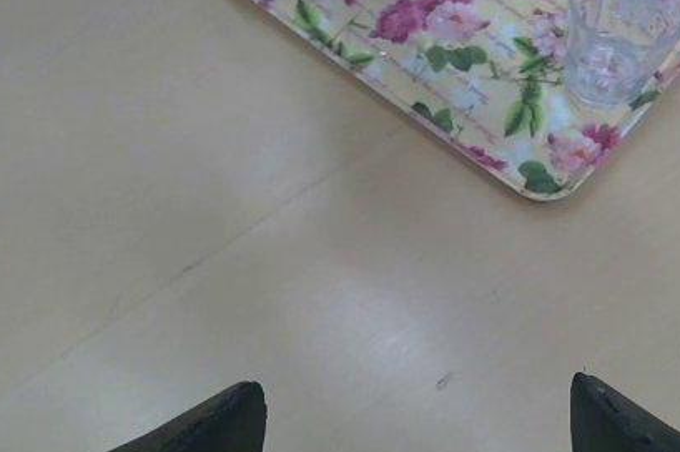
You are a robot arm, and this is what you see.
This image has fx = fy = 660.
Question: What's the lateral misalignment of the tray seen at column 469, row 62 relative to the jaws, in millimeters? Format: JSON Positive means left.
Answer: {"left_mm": -25}

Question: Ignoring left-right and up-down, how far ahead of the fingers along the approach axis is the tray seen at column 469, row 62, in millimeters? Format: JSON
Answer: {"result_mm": 291}

